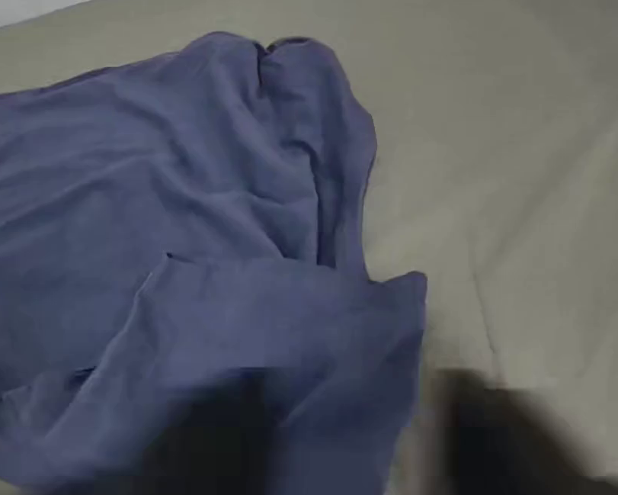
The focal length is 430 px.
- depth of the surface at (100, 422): 18.7 cm.
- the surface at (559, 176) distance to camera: 28.3 cm.
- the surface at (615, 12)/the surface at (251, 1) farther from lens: The surface at (251, 1).
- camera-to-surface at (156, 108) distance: 37.7 cm.
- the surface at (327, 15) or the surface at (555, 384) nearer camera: The surface at (555, 384).
